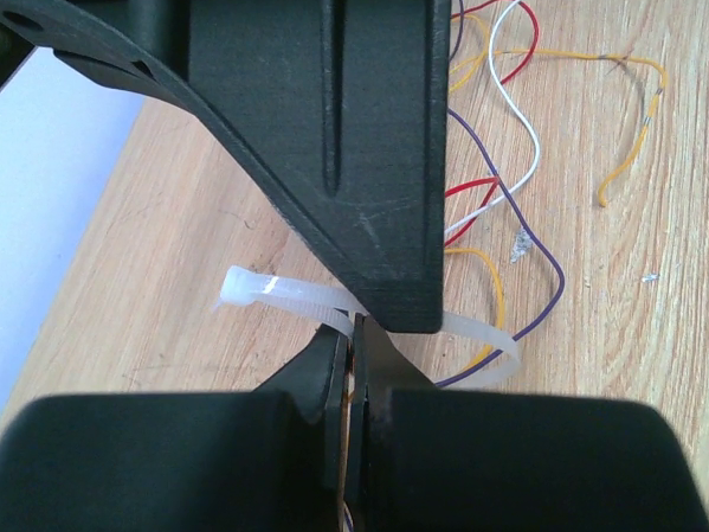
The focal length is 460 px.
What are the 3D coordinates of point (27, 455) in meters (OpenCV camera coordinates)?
(-0.022, 0.013, 0.031)

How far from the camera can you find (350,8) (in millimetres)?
95

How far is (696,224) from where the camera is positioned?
0.17 metres

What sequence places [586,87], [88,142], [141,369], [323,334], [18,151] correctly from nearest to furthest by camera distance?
[323,334] < [586,87] < [141,369] < [18,151] < [88,142]

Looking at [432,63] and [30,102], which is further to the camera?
[30,102]

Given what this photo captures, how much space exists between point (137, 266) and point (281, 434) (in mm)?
443

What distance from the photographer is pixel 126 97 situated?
2.134ft

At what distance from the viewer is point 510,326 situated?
197 mm

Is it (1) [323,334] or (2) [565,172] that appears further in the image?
(2) [565,172]

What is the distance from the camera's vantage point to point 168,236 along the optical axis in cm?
42.0

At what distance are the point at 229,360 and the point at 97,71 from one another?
209 mm

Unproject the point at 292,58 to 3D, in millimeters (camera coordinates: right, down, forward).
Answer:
(-13, -43, 97)

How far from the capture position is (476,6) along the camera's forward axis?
291 millimetres

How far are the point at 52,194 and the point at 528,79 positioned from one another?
574mm

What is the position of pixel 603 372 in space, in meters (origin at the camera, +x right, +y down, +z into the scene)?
(0.091, 0.039, 0.169)

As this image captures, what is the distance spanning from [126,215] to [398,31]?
18.74 inches

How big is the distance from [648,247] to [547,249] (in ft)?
0.12

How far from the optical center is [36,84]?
0.56m

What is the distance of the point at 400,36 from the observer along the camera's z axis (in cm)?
9.5

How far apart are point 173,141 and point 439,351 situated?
41.1 cm

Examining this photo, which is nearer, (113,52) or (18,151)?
(113,52)

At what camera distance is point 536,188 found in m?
0.22

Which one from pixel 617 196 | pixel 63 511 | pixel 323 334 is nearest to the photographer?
pixel 63 511
